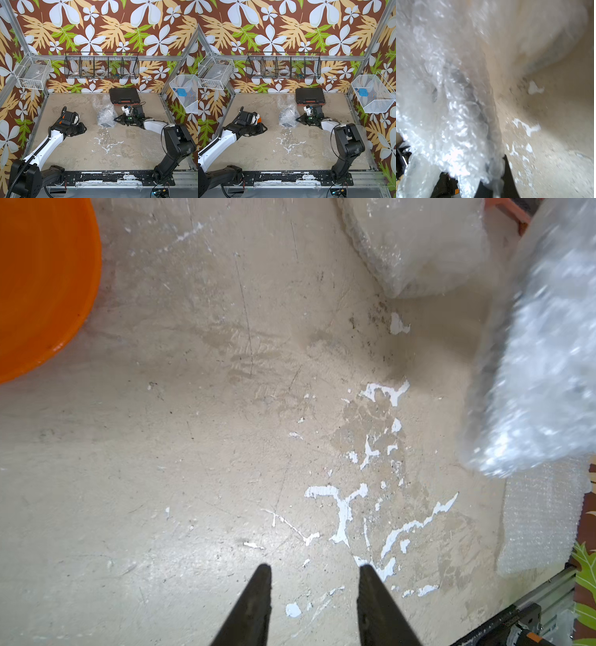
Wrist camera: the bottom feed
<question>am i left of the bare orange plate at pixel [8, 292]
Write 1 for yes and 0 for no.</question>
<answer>0</answer>
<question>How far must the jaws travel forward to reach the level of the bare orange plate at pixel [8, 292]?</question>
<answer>3.3 in</answer>
